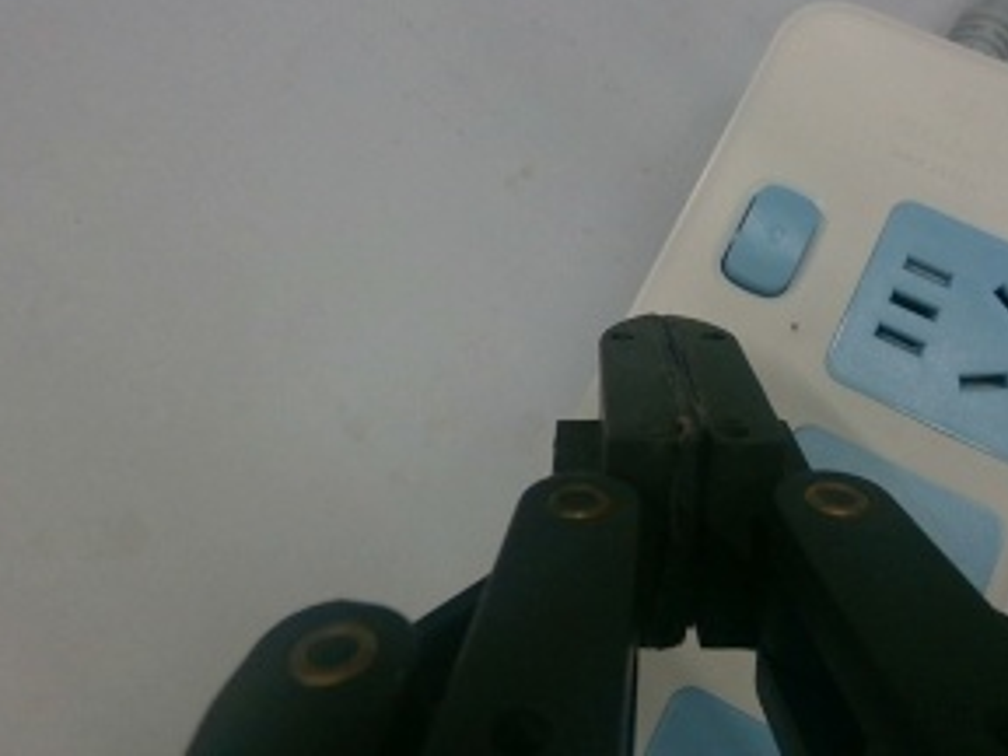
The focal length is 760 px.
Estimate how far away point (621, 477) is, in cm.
7.5
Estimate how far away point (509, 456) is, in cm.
14.7
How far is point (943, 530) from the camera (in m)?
0.112
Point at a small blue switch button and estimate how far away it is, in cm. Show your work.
Pixel: (782, 218)
Endpoints: (748, 287), (795, 193)
Size in pixels = √((795 - 748)² + (287 - 193)²) = 105 px
Real size ≈ 1.8 cm
Distance = focal length × real size / size in pixels = 760 × 1.8 / 105 = 13.0 cm
